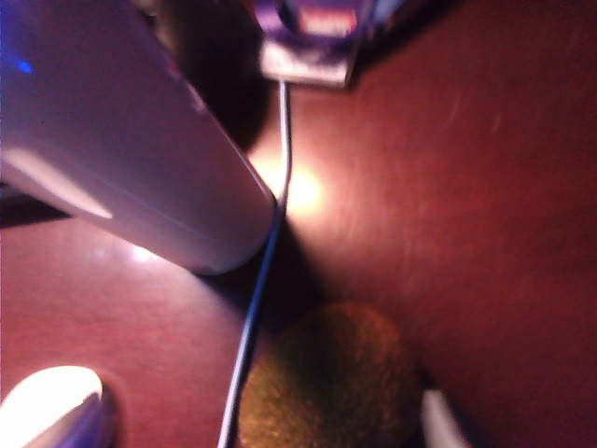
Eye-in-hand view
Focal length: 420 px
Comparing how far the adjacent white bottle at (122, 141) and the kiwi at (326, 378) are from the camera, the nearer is the adjacent white bottle.
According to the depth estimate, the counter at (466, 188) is 204 millimeters from the camera.
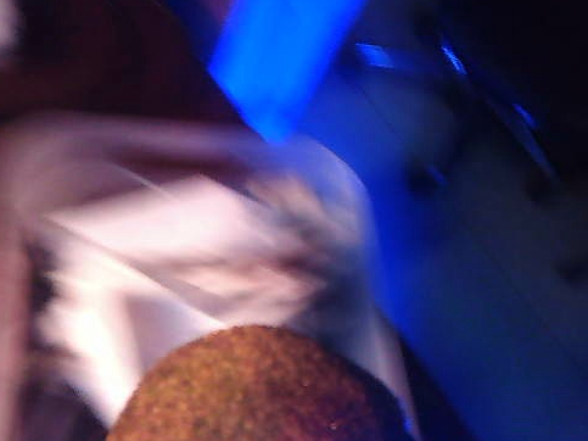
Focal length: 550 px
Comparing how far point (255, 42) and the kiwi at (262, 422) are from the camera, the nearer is the kiwi at (262, 422).
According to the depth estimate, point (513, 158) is 1612 millimeters from the camera.
